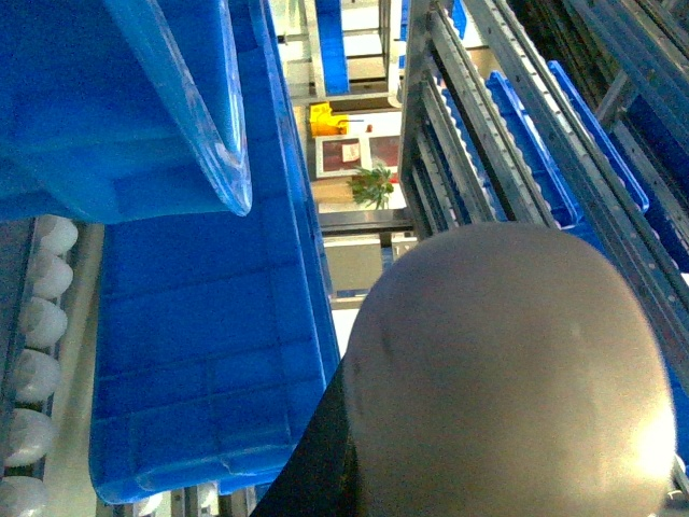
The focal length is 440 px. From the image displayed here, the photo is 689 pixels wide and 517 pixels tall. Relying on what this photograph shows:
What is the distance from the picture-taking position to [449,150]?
916 millimetres

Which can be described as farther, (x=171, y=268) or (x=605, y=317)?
(x=171, y=268)

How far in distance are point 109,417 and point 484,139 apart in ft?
2.235

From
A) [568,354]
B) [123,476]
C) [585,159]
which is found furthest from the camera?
[585,159]

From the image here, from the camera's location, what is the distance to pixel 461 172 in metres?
0.902

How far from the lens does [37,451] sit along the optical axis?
252mm

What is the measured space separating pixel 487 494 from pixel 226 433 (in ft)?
0.849

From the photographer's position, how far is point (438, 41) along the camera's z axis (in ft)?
2.851

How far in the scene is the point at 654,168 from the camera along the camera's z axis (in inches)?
37.99

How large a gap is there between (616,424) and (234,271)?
1.012ft

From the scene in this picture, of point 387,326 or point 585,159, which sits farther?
point 585,159

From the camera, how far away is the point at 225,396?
0.300 metres

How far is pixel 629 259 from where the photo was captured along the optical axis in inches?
19.97

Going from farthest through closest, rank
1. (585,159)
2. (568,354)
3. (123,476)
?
(585,159) → (123,476) → (568,354)

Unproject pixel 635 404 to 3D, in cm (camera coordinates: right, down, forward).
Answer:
(4.2, 2.1, 6.5)

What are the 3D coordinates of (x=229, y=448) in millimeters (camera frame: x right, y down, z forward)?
(-81, 119, 285)

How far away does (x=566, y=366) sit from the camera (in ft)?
0.213

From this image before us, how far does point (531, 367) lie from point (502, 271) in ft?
0.052

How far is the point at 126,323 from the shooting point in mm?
317

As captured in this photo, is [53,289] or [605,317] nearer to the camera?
[605,317]

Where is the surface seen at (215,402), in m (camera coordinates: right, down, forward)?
(-0.094, 0.092, 0.298)
